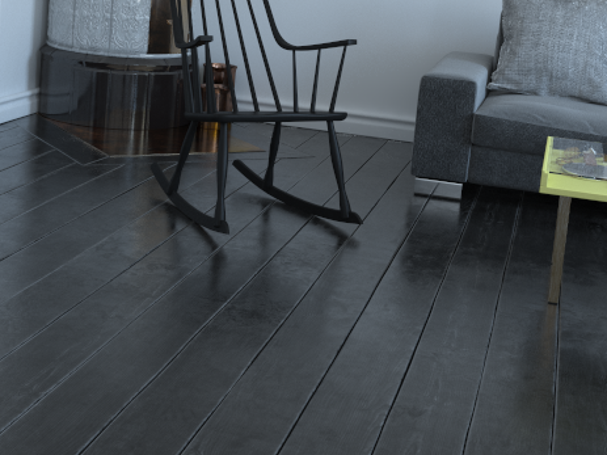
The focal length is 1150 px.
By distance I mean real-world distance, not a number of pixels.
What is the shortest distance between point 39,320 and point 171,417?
0.62m

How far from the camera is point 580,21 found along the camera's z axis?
479cm

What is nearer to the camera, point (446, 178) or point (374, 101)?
point (446, 178)

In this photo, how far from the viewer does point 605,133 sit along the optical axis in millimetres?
4352

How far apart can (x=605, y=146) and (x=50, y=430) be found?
928cm

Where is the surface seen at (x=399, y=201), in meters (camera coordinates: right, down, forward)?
(0.37, -0.10, 4.45)

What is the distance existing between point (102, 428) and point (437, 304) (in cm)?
123

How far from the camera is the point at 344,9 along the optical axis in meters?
5.62

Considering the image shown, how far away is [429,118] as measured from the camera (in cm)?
448

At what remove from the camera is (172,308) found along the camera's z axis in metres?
3.06

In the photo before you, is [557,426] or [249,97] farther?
[249,97]

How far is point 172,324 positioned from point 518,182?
1.95m

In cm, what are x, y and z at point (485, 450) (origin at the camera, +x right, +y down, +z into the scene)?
(37, 45, 243)

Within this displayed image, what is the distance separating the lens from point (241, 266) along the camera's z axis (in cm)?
347

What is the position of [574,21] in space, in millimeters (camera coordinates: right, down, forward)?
(1139, -862, 4787)

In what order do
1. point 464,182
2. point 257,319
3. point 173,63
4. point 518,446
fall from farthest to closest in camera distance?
1. point 173,63
2. point 464,182
3. point 257,319
4. point 518,446

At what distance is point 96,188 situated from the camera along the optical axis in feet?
13.9

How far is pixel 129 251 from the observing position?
352 centimetres

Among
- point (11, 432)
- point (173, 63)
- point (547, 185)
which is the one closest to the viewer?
point (11, 432)

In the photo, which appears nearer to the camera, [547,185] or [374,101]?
[547,185]

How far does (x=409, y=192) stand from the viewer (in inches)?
182

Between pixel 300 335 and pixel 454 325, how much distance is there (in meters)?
0.44

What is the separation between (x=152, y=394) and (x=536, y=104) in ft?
8.29
